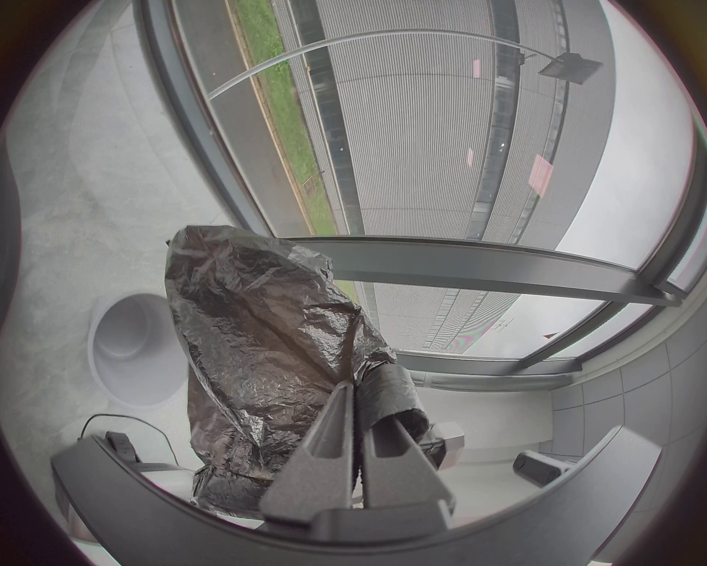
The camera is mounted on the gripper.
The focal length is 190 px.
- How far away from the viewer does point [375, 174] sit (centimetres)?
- The camera is 52.3 cm from point [375, 174].
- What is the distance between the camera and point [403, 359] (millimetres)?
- 1726 mm or so.
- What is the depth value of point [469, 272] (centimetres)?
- Close to 56.0 cm.
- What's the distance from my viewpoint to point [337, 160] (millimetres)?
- The camera is 512 mm from point [337, 160].
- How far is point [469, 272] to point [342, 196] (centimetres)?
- I'd say 49.0 cm.
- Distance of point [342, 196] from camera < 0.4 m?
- no
